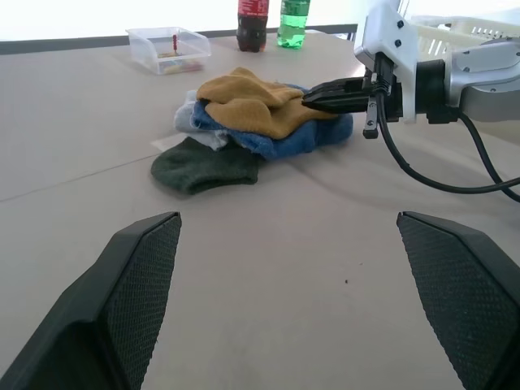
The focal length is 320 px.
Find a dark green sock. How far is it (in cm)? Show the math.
Position in the image: (190, 168)
Edge pixels: (153, 162), (257, 172)
Apparent span = sqrt((257 - 153)^2 + (172 - 162)^2) = 104 px
Actual span: about 9.8 cm
Distance = focal length * actual span / apparent span = 320 * 9.8 / 104 = 30.2 cm
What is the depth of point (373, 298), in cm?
20.5
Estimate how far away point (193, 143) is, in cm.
32.4
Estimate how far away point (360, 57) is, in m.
0.272
